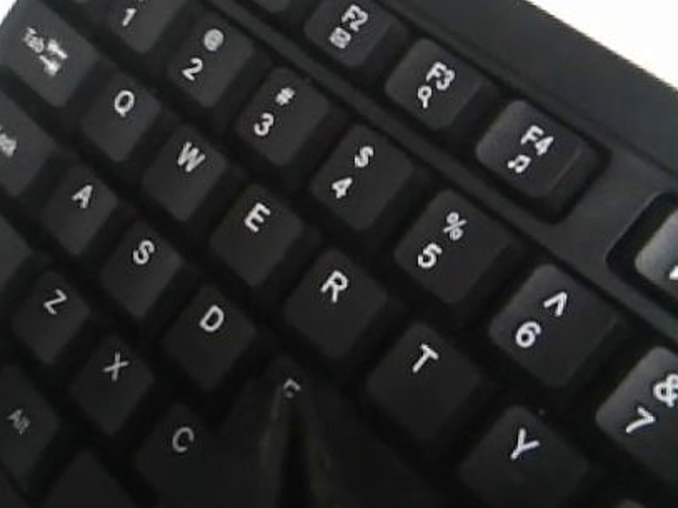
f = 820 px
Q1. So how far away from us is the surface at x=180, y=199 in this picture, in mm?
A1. 149 millimetres.

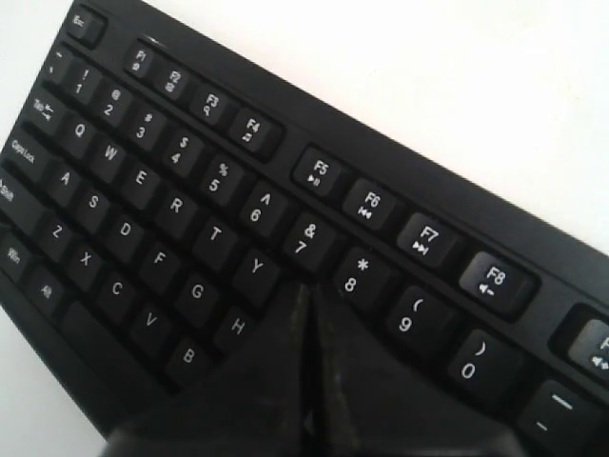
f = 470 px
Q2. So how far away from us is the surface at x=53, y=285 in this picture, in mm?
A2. 184 millimetres.

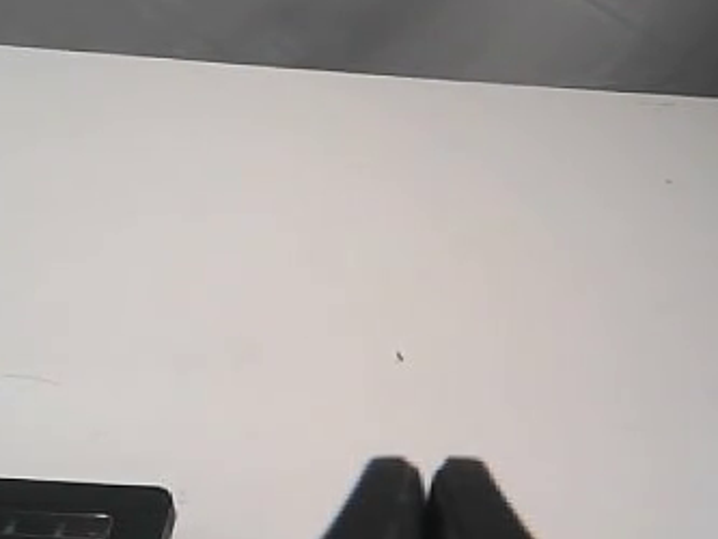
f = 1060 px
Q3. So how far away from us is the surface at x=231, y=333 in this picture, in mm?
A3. 451 millimetres.

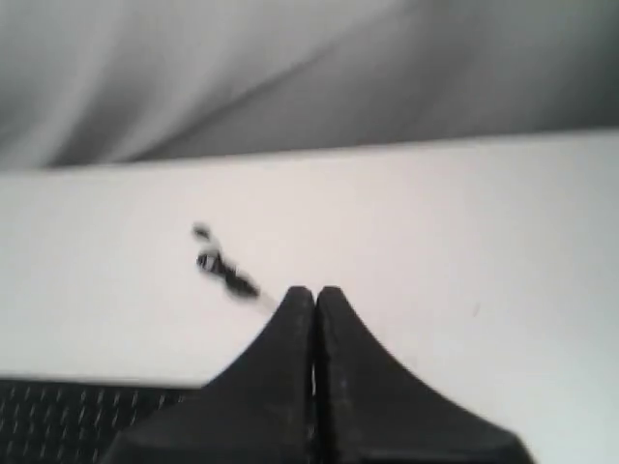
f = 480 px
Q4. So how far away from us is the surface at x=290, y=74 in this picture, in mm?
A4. 880 millimetres.

